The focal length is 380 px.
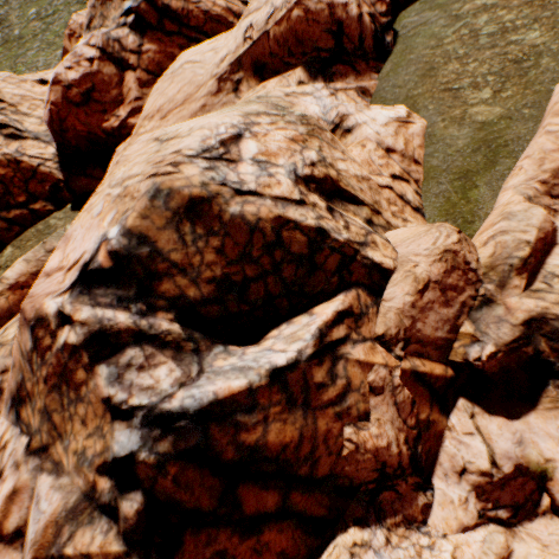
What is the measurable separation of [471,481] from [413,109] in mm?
12793

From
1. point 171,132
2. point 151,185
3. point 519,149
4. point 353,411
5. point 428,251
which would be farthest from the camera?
point 519,149

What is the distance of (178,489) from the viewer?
6.34m

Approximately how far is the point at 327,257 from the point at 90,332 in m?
4.99

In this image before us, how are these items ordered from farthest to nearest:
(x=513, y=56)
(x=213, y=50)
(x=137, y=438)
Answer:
(x=213, y=50)
(x=513, y=56)
(x=137, y=438)

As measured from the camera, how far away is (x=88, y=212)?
32.7 feet

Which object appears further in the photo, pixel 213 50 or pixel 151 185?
pixel 213 50

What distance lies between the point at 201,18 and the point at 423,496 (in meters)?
27.1

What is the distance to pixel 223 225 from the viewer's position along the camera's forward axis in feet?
26.6

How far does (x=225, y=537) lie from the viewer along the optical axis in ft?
21.9

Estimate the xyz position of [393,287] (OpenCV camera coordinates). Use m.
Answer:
(2.58, 0.20, 8.49)

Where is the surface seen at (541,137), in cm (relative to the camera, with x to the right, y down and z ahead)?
(668, -357, 974)

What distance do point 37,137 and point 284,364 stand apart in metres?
26.1

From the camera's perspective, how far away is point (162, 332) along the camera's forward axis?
25.2 ft

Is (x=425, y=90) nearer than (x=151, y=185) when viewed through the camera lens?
No

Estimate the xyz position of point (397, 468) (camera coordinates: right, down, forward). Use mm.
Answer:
(2430, 3907, 7584)

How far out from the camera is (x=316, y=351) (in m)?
7.37

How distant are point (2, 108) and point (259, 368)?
2901 cm

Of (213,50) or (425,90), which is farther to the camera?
(213,50)

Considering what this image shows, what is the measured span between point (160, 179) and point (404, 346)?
626 cm

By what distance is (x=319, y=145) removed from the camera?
10.6 m

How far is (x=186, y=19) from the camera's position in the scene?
2356cm

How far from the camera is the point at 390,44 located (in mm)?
16870
